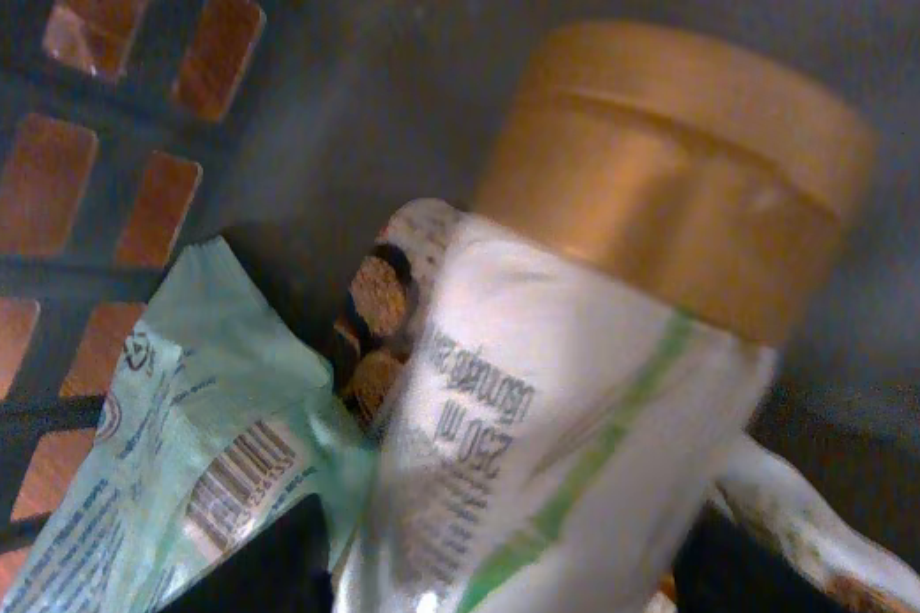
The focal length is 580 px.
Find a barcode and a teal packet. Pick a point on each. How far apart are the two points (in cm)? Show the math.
Barcode: at (251, 465), depth ≈ 10.5 cm
Teal packet: at (228, 438), depth ≈ 10.8 cm
Difference across the image ≈ 0.7 cm
Depth difference = 10.8 - 10.5 = 0.3 cm
Total distance = √(difference across the image² + depth difference²) = √(0.7² + 0.3²) = 0.8 cm
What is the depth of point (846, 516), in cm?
10.4
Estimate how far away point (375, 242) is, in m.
0.133
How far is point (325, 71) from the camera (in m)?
0.136
